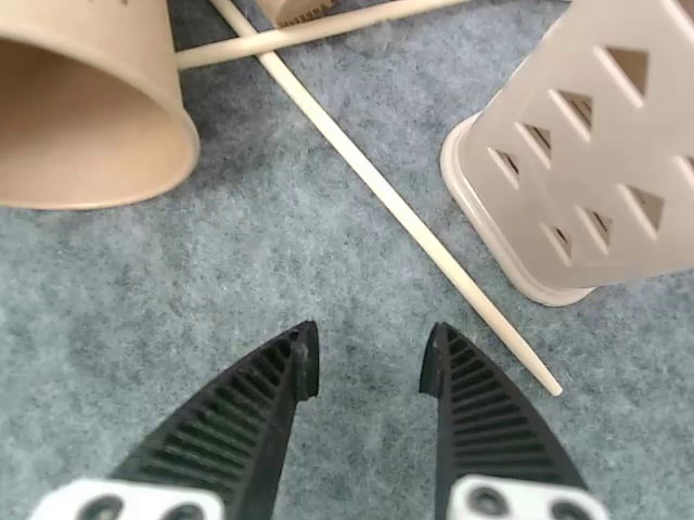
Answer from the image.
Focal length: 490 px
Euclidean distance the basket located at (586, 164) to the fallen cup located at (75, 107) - 143 mm
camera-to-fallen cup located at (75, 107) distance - 146 mm
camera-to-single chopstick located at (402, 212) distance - 159 mm
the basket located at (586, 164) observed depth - 116 mm
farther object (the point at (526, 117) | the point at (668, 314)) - the point at (668, 314)
